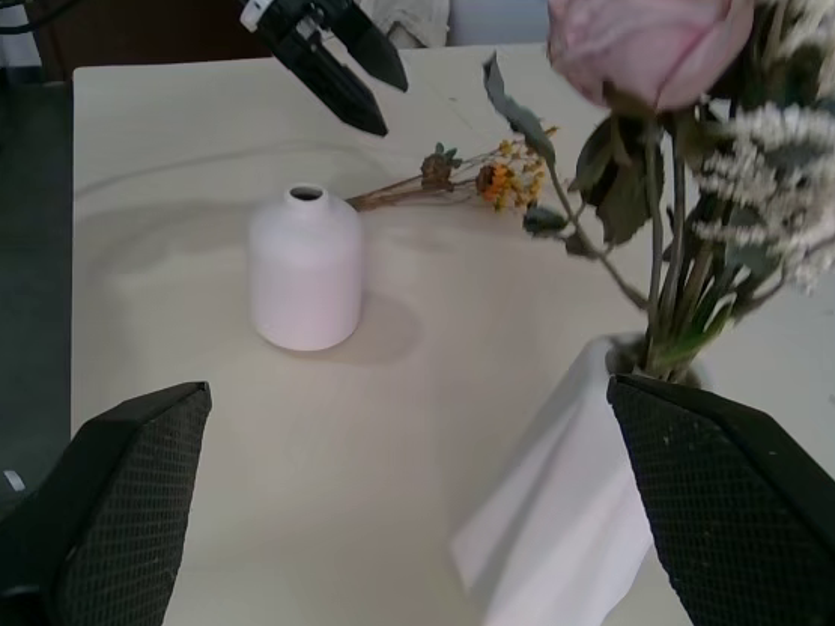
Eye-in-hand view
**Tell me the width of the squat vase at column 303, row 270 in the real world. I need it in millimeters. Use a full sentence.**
The true width of the squat vase at column 303, row 270 is 71 mm.

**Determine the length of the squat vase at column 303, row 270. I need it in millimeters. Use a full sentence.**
The longest measurement of the squat vase at column 303, row 270 is around 104 mm.

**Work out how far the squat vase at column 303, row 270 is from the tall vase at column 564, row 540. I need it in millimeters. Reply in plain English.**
Straight-line distance, the squat vase at column 303, row 270 to the tall vase at column 564, row 540: 204 mm.

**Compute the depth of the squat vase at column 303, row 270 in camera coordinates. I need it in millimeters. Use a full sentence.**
The distance from the camera to the squat vase at column 303, row 270 is 348 mm.

